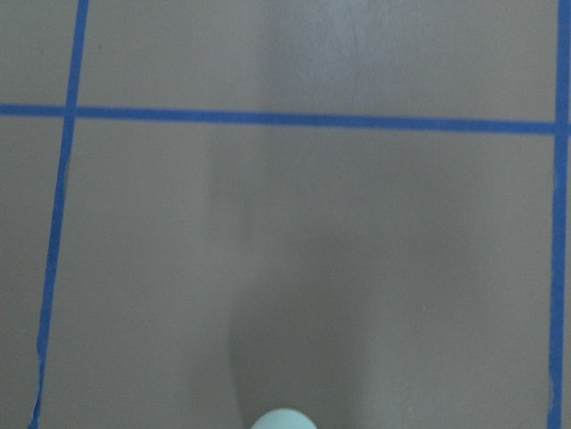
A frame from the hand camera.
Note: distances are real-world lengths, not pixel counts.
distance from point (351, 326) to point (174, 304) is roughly 14.5cm
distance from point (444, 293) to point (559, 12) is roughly 24.5cm
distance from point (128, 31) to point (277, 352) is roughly 30.4cm
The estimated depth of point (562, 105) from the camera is 32.5cm.
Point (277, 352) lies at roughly 33.0cm from the camera.
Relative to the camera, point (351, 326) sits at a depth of 32.7cm.
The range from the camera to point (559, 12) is 33.0cm.
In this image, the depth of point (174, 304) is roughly 34.1cm.
